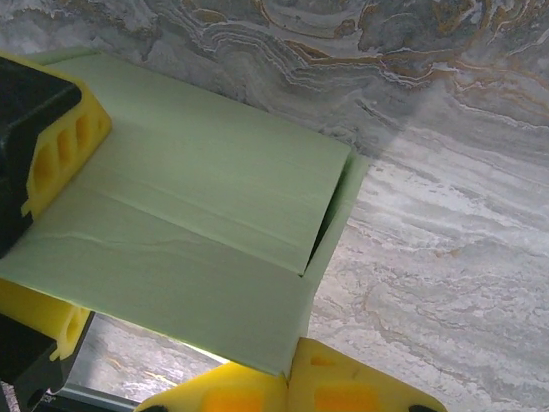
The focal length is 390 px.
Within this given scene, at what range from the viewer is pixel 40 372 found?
11.8 centimetres

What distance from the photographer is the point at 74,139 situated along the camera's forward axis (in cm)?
10.7

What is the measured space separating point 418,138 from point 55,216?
153 millimetres

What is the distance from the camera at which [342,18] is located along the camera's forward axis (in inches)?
6.86

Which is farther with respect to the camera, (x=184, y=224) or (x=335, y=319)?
(x=335, y=319)

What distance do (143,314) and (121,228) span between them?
0.026 m

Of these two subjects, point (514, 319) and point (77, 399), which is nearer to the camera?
point (514, 319)

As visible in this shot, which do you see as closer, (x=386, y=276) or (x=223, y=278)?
(x=223, y=278)

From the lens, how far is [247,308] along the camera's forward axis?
0.285 feet

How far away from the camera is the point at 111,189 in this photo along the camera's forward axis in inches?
4.32

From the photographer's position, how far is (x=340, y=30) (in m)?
0.176

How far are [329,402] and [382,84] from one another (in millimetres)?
148

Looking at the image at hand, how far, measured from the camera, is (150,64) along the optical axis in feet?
0.674

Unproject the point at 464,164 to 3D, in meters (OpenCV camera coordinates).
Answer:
(0.089, -0.020, 0.181)

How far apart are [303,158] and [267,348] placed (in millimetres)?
99

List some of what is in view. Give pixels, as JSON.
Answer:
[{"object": "box", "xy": [213, 205]}]

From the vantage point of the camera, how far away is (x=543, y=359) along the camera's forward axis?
0.666 ft

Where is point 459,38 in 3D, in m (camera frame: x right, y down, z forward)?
(0.079, -0.071, 0.165)
